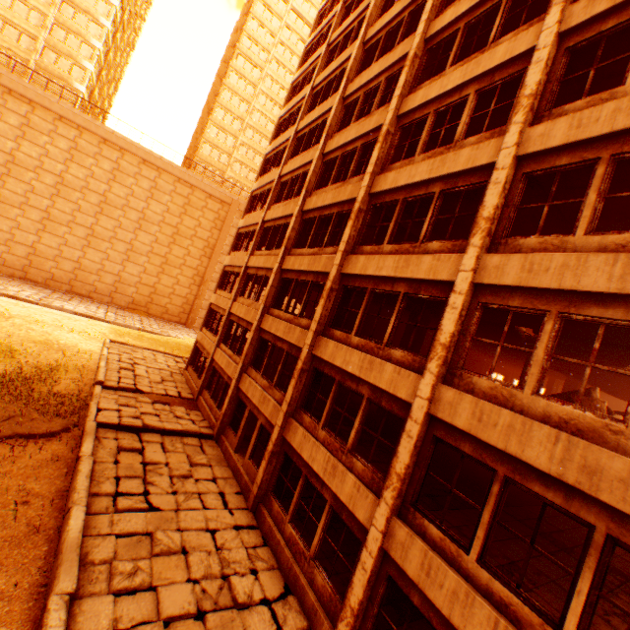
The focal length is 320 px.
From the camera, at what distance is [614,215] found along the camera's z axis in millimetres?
8172

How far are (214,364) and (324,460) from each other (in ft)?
39.8

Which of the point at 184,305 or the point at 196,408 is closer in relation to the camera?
the point at 196,408

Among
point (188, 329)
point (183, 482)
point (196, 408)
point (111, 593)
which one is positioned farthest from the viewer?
point (188, 329)

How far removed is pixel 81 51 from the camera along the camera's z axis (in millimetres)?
39625

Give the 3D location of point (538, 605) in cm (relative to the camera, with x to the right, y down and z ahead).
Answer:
(333, 433, 469)

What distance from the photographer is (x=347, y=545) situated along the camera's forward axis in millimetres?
10188

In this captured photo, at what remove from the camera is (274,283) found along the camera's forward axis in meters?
15.3

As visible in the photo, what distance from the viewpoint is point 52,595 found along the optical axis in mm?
6035

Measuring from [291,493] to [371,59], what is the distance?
816 inches

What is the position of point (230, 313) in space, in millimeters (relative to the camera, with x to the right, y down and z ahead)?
(-5223, -92, 19547)

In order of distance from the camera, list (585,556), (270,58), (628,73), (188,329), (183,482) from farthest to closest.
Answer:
(270,58)
(188,329)
(183,482)
(628,73)
(585,556)

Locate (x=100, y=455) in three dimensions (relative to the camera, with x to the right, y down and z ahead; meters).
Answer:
(-7.31, 4.79, 10.76)

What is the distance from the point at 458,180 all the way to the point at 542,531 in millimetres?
10155

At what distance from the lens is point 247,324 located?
665 inches

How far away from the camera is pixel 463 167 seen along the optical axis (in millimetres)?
8148

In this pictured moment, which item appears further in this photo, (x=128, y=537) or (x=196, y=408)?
(x=196, y=408)

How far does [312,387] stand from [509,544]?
671cm

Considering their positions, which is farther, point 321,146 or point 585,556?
point 321,146

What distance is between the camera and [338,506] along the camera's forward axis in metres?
8.18

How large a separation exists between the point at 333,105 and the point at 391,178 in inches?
347

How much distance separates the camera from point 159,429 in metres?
13.8

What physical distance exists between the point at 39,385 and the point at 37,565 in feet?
36.2
